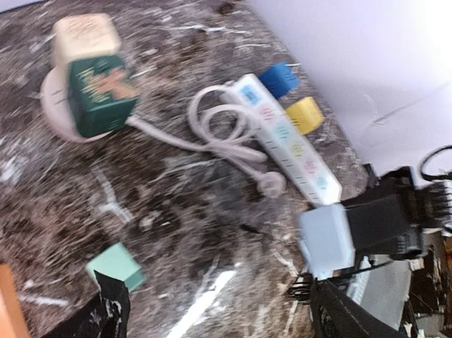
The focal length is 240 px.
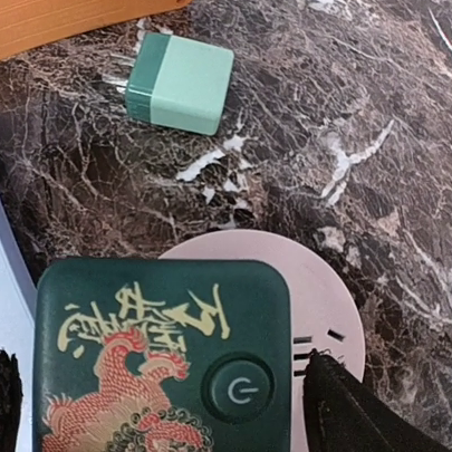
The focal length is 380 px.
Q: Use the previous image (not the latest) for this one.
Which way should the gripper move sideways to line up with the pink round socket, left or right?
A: left
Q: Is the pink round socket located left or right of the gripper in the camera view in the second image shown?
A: right
